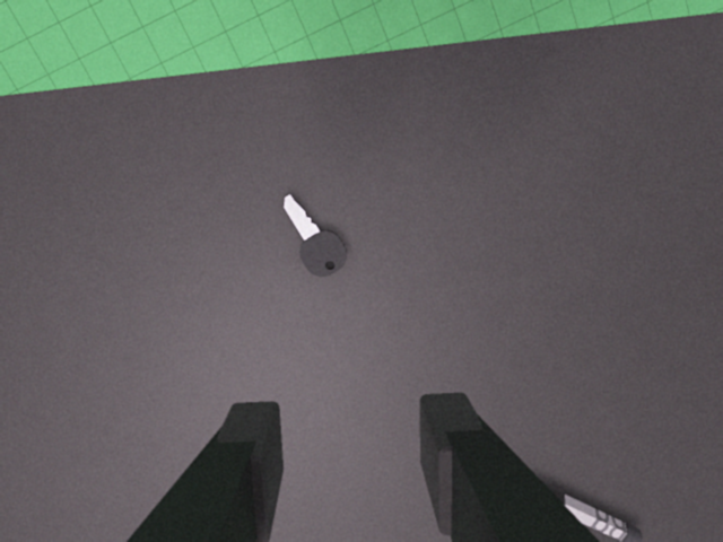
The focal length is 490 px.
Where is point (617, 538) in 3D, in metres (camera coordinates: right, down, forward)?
(0.125, 0.131, 0.238)

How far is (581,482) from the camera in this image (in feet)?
0.787

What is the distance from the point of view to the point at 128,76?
7.29 inches

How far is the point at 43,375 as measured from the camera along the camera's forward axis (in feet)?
0.709

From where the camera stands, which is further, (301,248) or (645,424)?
(645,424)

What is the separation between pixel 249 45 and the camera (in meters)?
0.184

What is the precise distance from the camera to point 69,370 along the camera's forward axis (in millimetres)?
216

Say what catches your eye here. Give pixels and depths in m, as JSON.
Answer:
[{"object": "pencil", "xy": [600, 519], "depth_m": 0.235}, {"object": "key", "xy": [316, 243], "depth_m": 0.201}]

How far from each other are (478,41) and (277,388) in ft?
0.552

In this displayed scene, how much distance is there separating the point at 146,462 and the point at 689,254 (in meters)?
0.264

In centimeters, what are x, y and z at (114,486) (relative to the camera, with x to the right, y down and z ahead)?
(-11.8, 10.3, 23.2)

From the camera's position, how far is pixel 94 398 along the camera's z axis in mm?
220

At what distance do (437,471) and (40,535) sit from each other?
250mm

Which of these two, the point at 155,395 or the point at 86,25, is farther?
the point at 155,395

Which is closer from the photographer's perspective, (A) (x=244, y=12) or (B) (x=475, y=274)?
(A) (x=244, y=12)

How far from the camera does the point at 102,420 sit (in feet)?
0.731

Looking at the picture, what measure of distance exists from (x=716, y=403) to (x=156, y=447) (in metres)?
0.266

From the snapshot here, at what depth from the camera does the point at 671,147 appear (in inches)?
7.80
